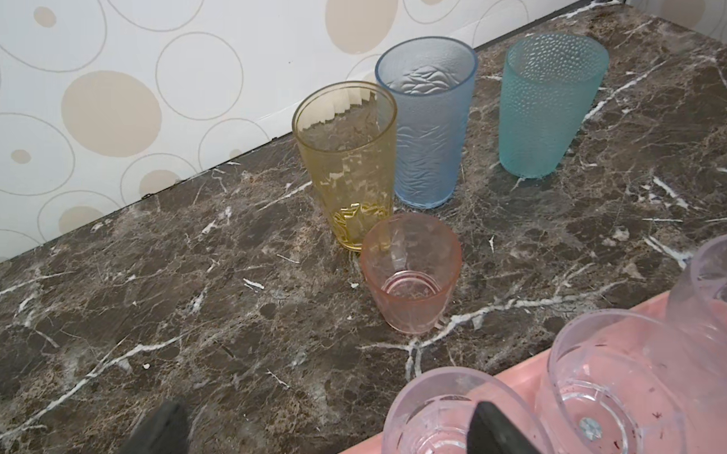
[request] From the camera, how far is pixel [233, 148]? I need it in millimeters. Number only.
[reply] 521
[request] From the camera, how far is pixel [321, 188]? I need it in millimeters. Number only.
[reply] 318
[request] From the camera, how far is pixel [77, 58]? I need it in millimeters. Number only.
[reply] 367
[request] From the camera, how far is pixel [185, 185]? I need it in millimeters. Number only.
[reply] 474
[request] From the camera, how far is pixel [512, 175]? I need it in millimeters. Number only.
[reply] 422
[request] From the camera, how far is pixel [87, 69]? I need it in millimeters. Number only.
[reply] 379
